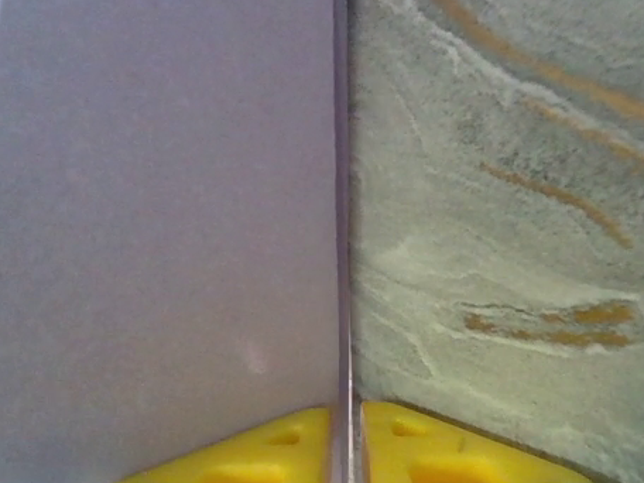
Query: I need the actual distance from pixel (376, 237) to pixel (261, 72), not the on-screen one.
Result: 2.9 cm
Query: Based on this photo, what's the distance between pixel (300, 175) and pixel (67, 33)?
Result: 3.4 cm
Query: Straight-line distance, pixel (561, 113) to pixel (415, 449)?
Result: 4.7 cm
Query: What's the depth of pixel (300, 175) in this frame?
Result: 7.9 cm
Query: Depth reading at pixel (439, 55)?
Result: 6.4 cm
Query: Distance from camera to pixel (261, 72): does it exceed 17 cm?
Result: no
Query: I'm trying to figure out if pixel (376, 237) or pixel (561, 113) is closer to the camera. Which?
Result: pixel (561, 113)
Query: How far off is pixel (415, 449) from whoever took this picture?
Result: 7.4 cm
